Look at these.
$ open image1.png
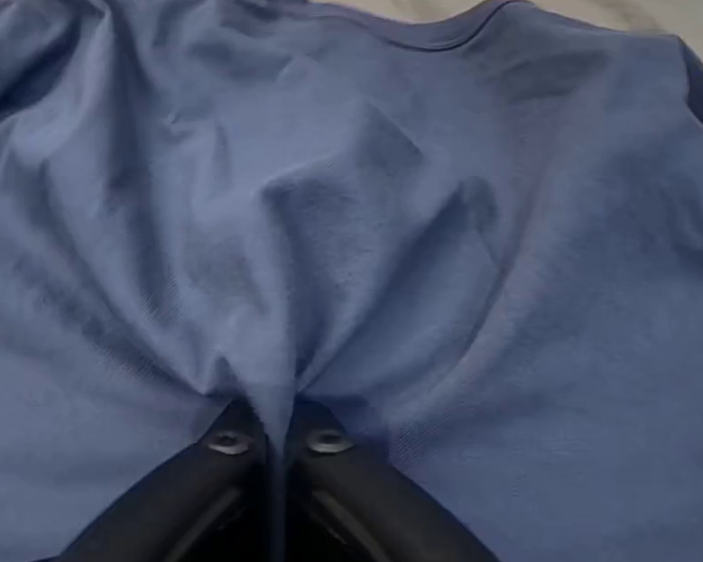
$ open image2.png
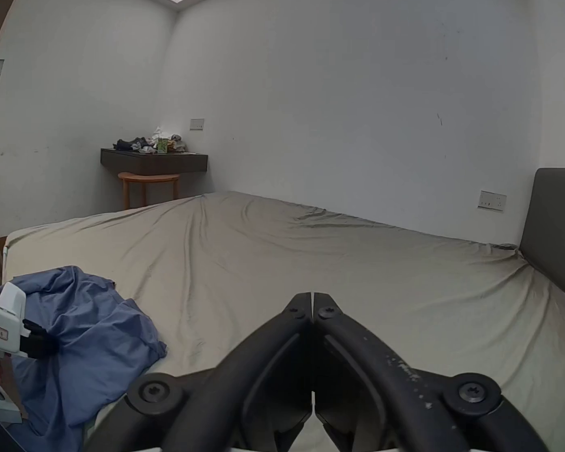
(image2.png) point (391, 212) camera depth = 121.5 centimetres
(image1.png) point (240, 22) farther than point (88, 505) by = 8.1 centimetres
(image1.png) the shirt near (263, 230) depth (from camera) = 12.7 centimetres
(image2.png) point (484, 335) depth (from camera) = 36.6 centimetres
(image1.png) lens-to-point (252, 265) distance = 12.5 centimetres
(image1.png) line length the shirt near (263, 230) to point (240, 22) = 11.4 centimetres
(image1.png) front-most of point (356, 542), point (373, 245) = Point (356, 542)
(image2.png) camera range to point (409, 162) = 110.0 centimetres
